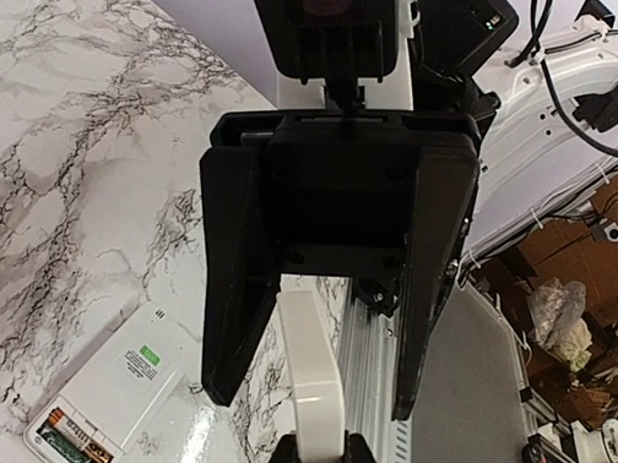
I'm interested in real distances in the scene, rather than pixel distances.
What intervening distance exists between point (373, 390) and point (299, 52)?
1.267 feet

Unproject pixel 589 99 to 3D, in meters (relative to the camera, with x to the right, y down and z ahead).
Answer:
(0.282, -0.134, 0.338)

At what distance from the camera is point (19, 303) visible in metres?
0.22

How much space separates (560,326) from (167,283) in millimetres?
2040

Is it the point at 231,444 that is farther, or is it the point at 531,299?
the point at 531,299

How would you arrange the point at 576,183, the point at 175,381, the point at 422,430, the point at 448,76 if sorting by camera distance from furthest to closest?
the point at 576,183
the point at 422,430
the point at 175,381
the point at 448,76

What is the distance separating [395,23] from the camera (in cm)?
10.1

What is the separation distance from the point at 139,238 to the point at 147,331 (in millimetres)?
92

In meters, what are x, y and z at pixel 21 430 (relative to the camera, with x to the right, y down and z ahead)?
(-0.167, 0.114, 0.181)

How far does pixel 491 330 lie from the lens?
0.78 meters

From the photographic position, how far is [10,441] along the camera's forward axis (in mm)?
172

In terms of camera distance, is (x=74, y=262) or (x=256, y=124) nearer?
(x=256, y=124)

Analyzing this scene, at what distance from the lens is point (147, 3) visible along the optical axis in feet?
1.83

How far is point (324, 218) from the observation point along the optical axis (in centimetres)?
16.7

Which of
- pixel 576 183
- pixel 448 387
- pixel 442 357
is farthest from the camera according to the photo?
pixel 576 183

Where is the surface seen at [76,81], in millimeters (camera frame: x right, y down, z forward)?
(-241, -155, 364)

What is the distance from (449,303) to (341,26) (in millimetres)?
662

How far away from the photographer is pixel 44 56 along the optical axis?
0.35m

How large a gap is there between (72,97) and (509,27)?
0.38m

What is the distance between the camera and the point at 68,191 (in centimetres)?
29.6

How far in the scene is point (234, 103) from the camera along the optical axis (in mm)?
566

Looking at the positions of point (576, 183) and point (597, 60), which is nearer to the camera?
point (597, 60)

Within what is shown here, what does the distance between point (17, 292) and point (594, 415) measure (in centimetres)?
359.4
